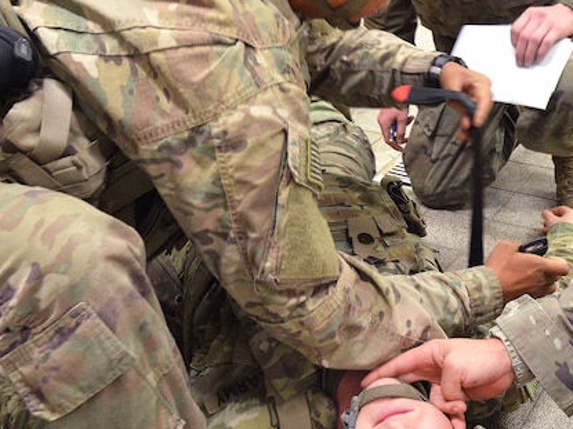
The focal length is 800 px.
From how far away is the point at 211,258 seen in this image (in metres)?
1.64

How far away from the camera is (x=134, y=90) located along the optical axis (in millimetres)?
1532

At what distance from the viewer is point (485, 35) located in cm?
282

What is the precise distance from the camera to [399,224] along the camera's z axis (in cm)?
232

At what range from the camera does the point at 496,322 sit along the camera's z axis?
1.78m

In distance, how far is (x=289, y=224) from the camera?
155 centimetres

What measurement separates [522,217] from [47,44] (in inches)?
77.2

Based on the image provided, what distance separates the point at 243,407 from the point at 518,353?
667 mm

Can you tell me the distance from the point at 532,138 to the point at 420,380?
1.44 meters

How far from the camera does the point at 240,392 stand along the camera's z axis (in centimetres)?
200

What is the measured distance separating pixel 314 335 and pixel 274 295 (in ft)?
0.41

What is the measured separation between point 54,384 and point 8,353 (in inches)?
3.7

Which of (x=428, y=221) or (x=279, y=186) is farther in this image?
(x=428, y=221)

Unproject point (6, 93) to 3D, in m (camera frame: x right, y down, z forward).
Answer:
(-0.47, -0.21, 1.54)

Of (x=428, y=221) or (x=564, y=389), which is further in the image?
(x=428, y=221)

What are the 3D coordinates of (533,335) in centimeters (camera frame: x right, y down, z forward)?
(53, 26, 164)

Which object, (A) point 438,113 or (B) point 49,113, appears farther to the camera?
(A) point 438,113

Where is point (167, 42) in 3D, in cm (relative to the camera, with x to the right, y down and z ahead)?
(-20, -31, 151)

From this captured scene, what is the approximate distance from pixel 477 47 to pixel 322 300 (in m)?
1.49

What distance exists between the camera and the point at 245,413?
1.91 meters

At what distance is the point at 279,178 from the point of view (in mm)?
1541
